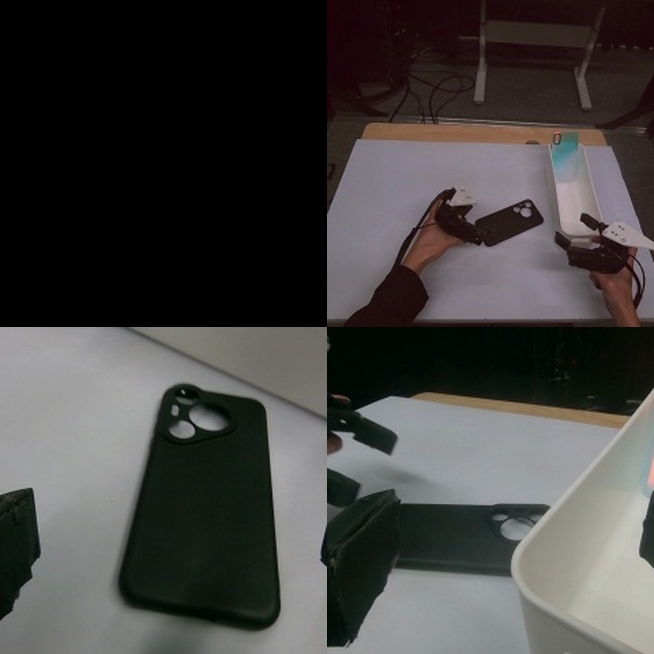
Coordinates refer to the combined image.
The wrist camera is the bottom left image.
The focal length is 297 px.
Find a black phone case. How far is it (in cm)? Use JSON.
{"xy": [204, 511], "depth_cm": 16.3}
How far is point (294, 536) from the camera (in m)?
0.169
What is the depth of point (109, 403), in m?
0.223
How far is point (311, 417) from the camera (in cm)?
23.0
